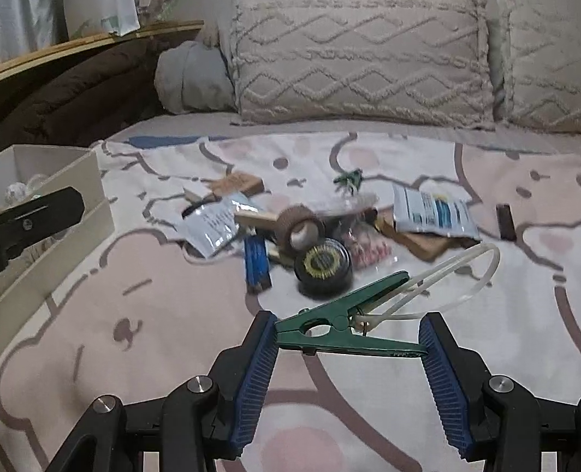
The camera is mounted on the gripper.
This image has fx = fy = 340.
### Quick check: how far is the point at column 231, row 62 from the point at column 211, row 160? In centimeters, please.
45.2 centimeters.

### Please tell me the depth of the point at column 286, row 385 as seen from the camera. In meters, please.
0.207 meters.

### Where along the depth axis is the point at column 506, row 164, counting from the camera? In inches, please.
16.4 inches.

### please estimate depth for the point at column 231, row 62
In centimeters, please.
84.0 centimeters.

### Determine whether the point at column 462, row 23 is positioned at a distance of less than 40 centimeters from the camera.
No.

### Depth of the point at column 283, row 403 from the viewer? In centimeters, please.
19.5 centimeters.

